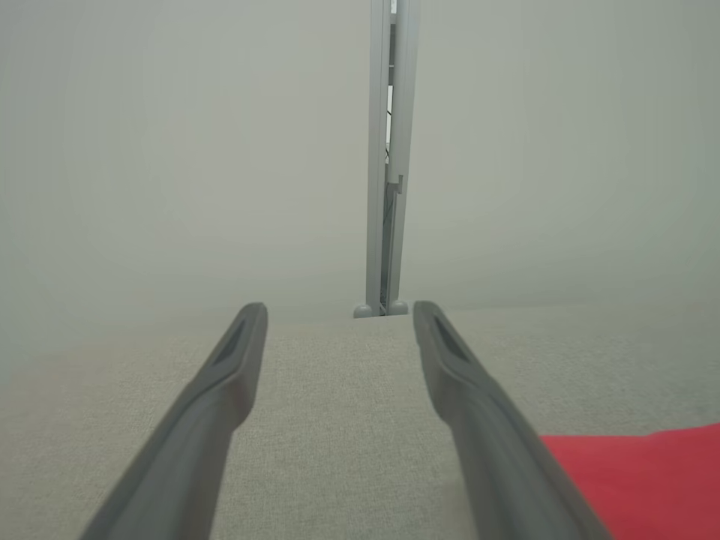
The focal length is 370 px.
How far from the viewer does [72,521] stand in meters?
0.216

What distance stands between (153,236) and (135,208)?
0.188 ft

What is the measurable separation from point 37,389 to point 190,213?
39.0 centimetres

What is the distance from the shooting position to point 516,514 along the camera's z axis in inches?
2.18

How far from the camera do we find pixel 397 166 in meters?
0.698

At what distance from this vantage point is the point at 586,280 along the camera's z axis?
0.836 metres

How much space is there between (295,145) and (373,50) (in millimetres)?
197

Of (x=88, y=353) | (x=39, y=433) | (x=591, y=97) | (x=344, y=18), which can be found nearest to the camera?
(x=39, y=433)

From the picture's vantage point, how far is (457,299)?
2.689 feet

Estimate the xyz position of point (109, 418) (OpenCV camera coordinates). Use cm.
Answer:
(-22.1, 13.1, 30.4)

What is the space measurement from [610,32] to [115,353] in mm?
918

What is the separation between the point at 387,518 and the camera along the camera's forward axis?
0.224 m

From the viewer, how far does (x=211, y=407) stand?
6.9 centimetres

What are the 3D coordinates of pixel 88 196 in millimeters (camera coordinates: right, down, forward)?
(-483, -131, 632)

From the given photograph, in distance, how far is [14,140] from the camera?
1.908 ft

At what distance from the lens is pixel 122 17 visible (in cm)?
54.3

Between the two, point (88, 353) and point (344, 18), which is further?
point (344, 18)

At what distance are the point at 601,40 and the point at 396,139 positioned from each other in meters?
0.393

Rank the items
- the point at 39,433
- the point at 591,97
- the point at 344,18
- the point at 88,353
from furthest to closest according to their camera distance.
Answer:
1. the point at 591,97
2. the point at 344,18
3. the point at 88,353
4. the point at 39,433

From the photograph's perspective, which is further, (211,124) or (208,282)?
(208,282)

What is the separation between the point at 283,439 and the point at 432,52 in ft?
2.091

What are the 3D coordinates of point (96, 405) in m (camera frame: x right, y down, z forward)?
(-0.245, 0.126, 0.320)
